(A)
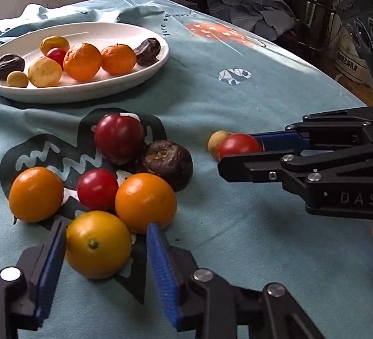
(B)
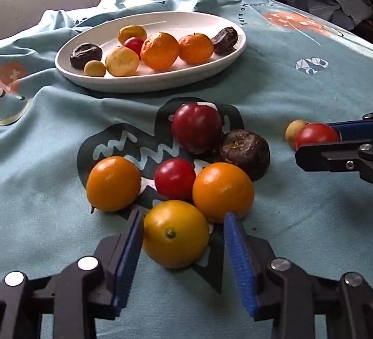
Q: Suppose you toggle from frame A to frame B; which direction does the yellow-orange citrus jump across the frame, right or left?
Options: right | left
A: right
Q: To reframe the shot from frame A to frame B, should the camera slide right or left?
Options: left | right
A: left
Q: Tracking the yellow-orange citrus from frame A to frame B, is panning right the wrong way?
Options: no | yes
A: no
